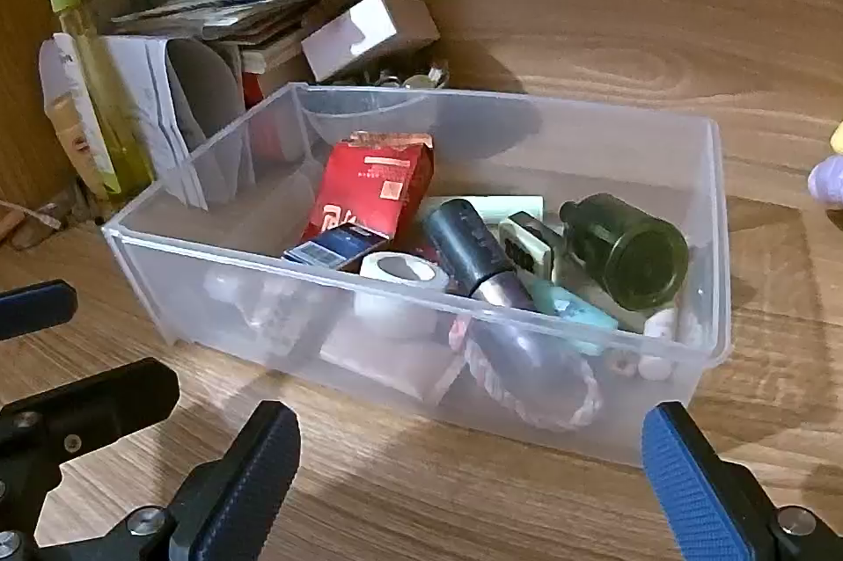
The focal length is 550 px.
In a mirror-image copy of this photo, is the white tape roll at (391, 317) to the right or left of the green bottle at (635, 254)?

right

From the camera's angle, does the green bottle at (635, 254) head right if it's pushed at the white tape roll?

no

